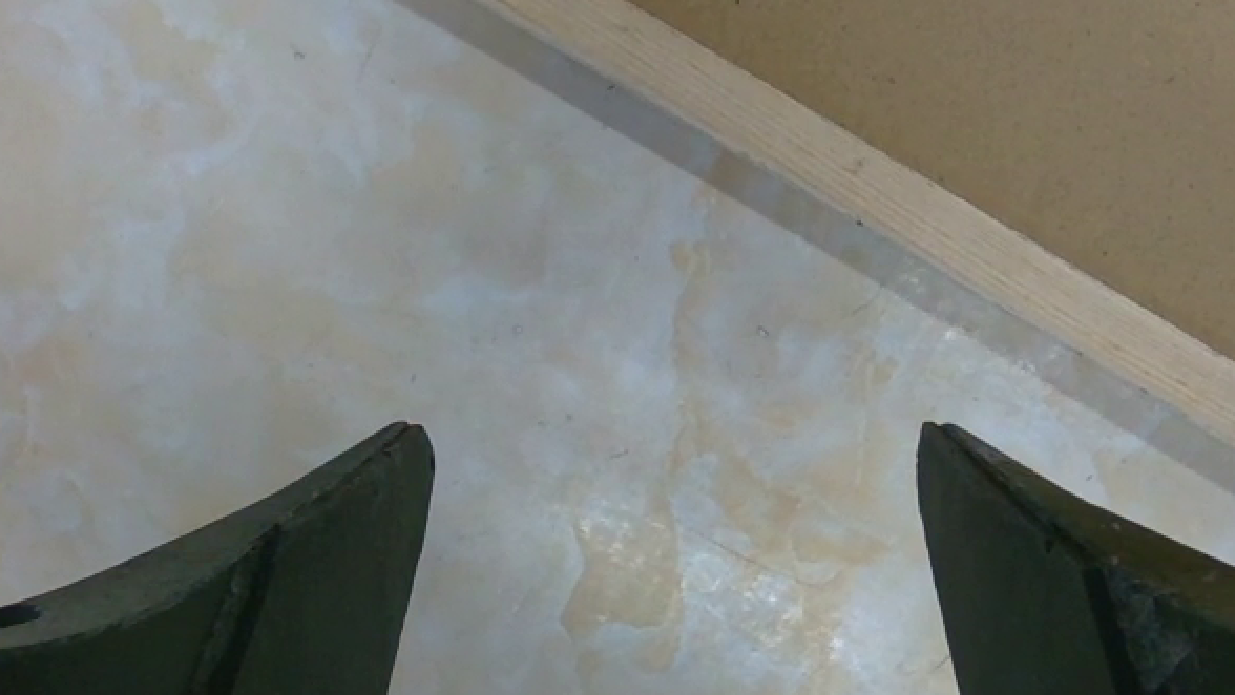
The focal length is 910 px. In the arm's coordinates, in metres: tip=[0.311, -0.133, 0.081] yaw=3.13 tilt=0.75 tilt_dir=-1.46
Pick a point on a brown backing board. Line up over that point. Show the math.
Brown backing board: pixel (1185, 36)
Going straight down, the gripper lands at: (704, 379)
Gap right in the picture ≈ 0.099 m
Gap up in the picture ≈ 0.075 m
Picture right, in the arm's axes = (cos(yaw), sin(yaw)) = (cos(3.13), sin(3.13)) = (-1.000, 0.012)
Picture up, in the arm's axes = (-sin(yaw), cos(yaw)) = (-0.012, -1.000)
Move = gap right × picture right + gap up × picture up = 0.099 × (-1.000, 0.012) + 0.075 × (-0.012, -1.000) = (-0.100, -0.074) m
Goal = tip + move = (0.311, -0.133) + (-0.100, -0.074) = (0.211, -0.207) m
Distance to move = √((-0.100)² + (-0.074)²) = 0.124 m
Already lined up (within 0.02 m)? 0.124 ≥ 0.02, so no
